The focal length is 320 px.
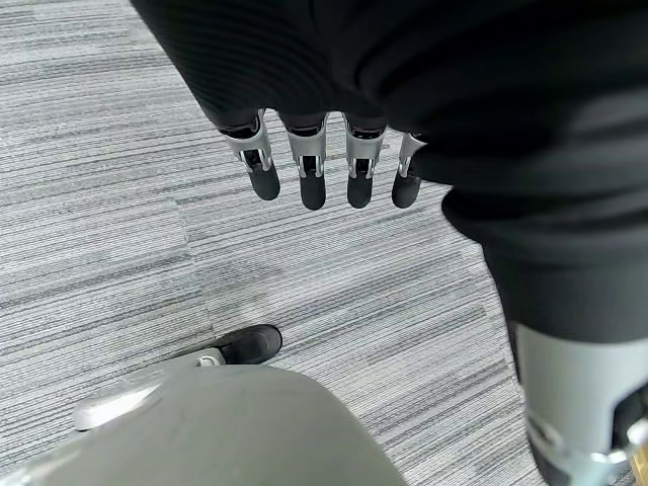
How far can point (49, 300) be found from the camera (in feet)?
1.486

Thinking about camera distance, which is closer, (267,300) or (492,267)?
(492,267)

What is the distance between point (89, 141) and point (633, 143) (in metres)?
0.628

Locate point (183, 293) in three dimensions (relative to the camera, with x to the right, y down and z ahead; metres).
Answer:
(-0.228, 0.049, 0.491)

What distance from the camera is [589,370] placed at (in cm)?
6.0

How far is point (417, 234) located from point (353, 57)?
0.571m

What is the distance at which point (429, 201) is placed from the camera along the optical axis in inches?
24.55

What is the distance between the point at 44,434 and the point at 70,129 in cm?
44.3

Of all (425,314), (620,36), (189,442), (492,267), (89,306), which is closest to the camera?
(620,36)

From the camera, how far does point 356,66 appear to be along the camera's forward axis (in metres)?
0.062

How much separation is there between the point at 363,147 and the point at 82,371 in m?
0.516

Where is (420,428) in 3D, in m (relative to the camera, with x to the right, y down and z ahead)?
(0.159, 0.298, 0.566)

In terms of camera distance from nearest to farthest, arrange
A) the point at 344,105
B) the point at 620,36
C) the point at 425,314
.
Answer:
the point at 620,36, the point at 344,105, the point at 425,314

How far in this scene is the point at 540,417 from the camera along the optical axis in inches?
2.83

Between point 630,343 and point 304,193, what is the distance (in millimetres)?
166

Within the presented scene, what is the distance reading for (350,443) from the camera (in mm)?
157

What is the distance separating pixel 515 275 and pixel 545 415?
35mm

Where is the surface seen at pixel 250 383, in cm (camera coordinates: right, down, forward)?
(-4.9, 7.5, 19.4)

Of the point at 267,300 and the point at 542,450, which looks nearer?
the point at 542,450

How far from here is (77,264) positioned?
1.528 ft

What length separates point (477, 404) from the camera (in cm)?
59.7

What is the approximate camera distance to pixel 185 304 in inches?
19.29

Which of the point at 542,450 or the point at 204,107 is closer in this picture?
the point at 542,450
